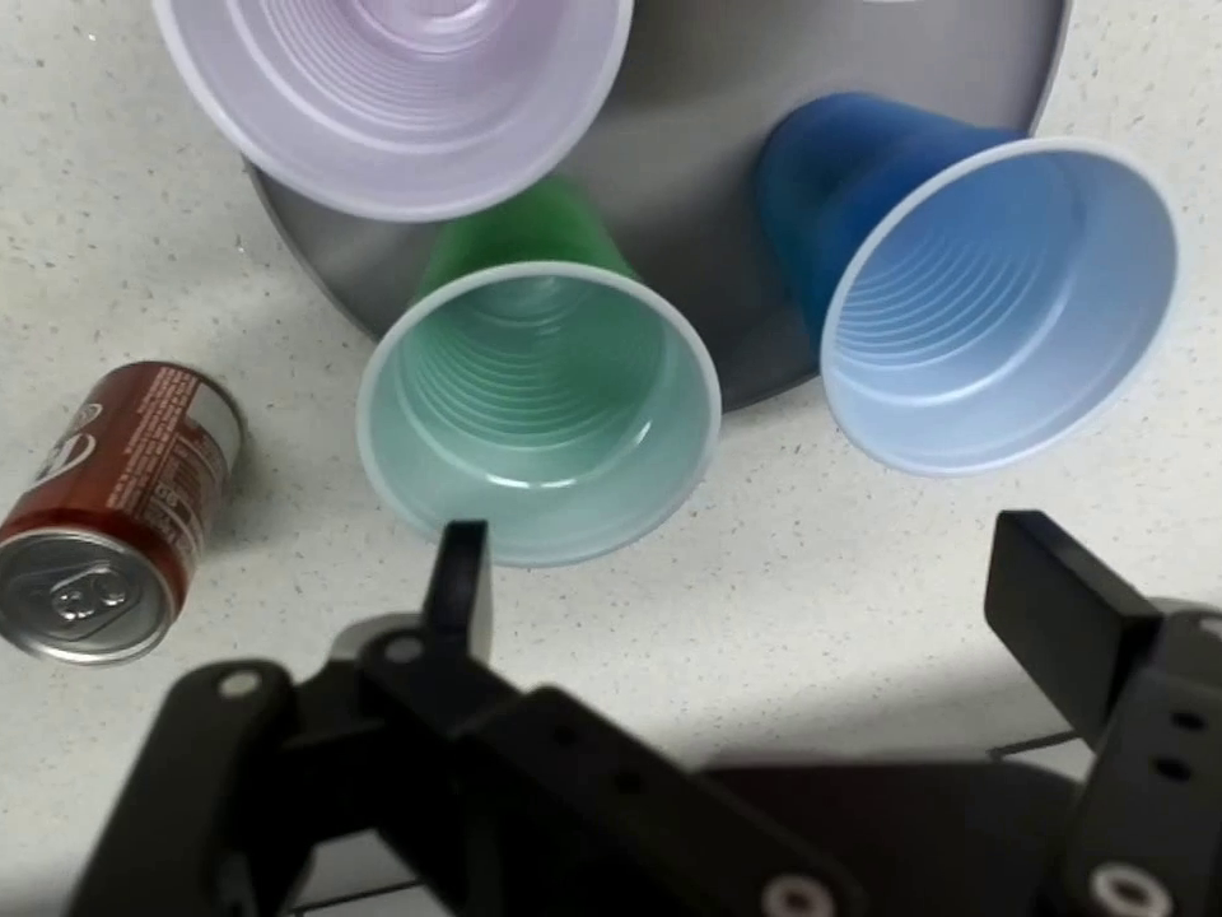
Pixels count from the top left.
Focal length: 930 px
After a left-right flip of the image, is the blue plastic cup at pixel x=973, y=240 to the right or left of the red soda can at pixel x=96, y=545?
=> left
Should a planner that only sees the right half of the picture be able to grasp the blue plastic cup at pixel x=973, y=240?
=> yes
If you numbered the red soda can at pixel x=96, y=545 and the green cup at pixel x=537, y=390 from left to right, which would get number 1: the red soda can at pixel x=96, y=545 or the green cup at pixel x=537, y=390?
=> the red soda can
